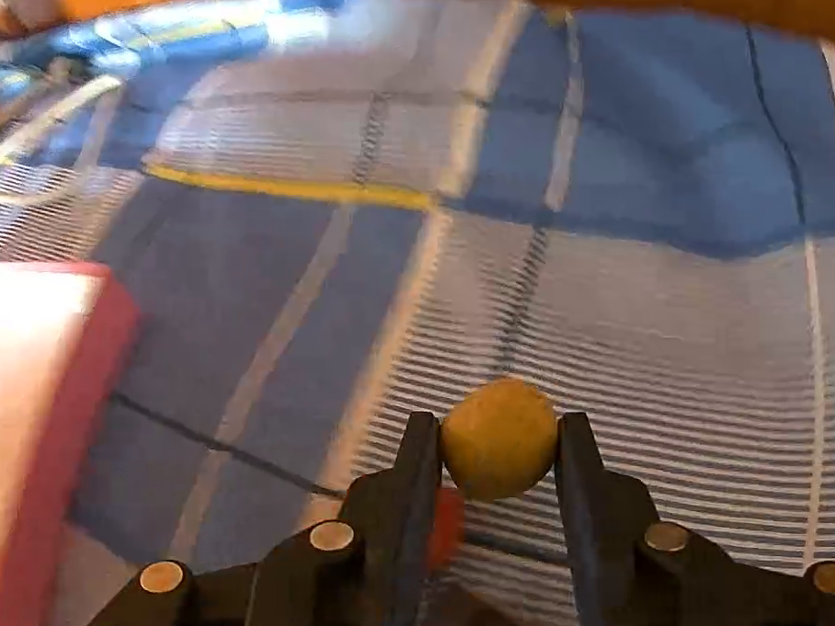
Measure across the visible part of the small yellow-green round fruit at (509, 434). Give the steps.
Actual span ≈ 2.5 cm
Edges: (449, 471), (553, 408)
Apparent span = sqrt((553 - 449)^2 + (471 - 408)^2) = 122 px
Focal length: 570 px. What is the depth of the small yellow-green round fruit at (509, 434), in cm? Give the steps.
Distance = focal length * actual span / apparent span = 570 * 2.5 / 122 = 11.7 cm
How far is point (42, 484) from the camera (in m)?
0.13
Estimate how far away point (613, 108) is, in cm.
21.7
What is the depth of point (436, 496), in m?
0.10
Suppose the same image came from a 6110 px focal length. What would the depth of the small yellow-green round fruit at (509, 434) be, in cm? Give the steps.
Distance = focal length * actual span / apparent span = 6110 * 2.5 / 122 = 125.2 cm
